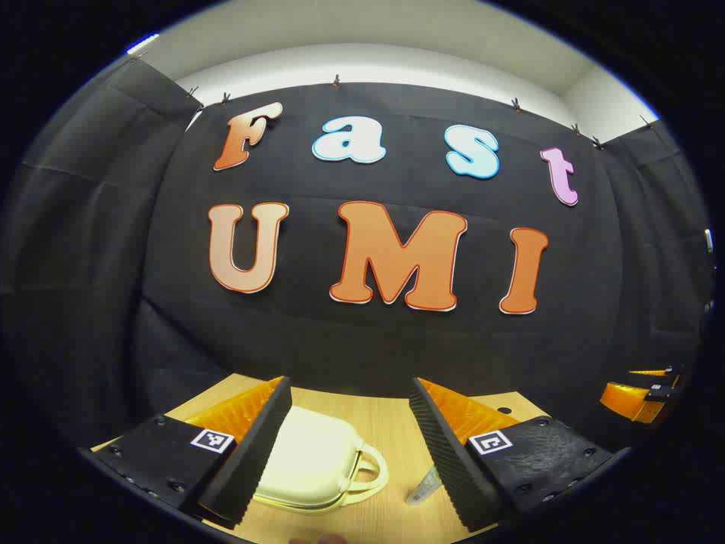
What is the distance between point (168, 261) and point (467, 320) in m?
1.157

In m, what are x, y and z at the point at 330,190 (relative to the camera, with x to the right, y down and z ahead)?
(-0.096, -0.284, 0.700)

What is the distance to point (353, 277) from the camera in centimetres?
71.2

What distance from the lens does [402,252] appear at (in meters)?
0.700

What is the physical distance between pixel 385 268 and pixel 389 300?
10.8 centimetres

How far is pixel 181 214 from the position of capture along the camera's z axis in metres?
0.750

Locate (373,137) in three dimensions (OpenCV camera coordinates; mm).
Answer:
(42, -520, 704)

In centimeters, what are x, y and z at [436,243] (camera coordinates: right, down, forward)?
(22.4, -9.7, 69.8)

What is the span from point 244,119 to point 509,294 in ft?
4.103

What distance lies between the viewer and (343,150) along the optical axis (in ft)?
2.296

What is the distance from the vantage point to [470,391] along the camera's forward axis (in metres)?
0.756

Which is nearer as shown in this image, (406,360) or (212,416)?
(212,416)

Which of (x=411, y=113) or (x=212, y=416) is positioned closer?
(x=212, y=416)

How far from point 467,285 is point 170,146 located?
1.471 meters

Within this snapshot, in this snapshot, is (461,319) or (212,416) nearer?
(212,416)

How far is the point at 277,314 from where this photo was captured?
753mm

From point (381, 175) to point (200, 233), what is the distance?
0.691m

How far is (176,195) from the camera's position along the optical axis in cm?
74.8

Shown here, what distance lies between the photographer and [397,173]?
69.8 centimetres

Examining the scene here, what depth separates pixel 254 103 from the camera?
2.382 feet

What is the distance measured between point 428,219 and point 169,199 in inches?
40.87
